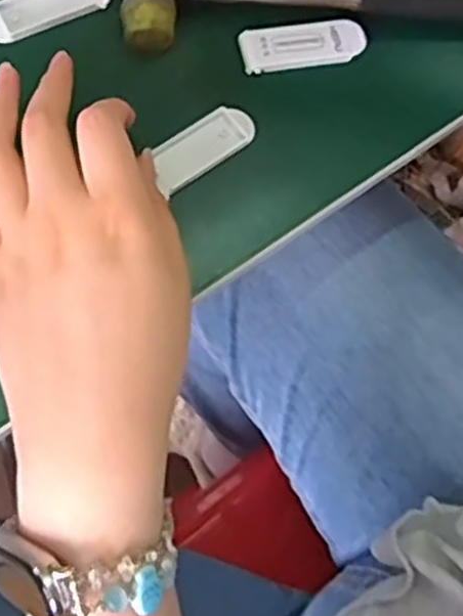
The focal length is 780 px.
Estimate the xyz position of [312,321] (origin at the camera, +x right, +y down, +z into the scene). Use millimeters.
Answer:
(44, 5, 452)

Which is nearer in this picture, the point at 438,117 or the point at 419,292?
the point at 438,117

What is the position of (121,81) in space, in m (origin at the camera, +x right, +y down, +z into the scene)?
(-0.051, -0.106, 0.353)

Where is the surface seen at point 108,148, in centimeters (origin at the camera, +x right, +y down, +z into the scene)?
(-4.5, -5.8, 27.6)

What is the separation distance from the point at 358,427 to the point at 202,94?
0.21 metres

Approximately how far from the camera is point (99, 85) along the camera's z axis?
348 mm

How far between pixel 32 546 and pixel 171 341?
0.266 feet

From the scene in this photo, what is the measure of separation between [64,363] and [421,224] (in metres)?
0.28

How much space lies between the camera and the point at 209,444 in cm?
74.2

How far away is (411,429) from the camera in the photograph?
1.530 feet

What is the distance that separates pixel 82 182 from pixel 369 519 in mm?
299

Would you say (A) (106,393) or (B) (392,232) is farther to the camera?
(B) (392,232)

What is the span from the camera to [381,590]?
0.43 meters

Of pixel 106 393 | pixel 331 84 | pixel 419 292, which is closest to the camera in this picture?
pixel 106 393

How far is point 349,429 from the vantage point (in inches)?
18.70

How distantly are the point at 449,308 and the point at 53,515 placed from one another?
270mm

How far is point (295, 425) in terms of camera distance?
1.621ft

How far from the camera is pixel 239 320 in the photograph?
1.537ft

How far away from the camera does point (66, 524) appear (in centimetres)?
27.0

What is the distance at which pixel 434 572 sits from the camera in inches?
16.39

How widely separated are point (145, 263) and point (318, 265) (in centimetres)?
18.8

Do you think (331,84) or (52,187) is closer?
(52,187)

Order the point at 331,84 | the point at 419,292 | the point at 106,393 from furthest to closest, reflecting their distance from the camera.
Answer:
the point at 419,292 → the point at 331,84 → the point at 106,393
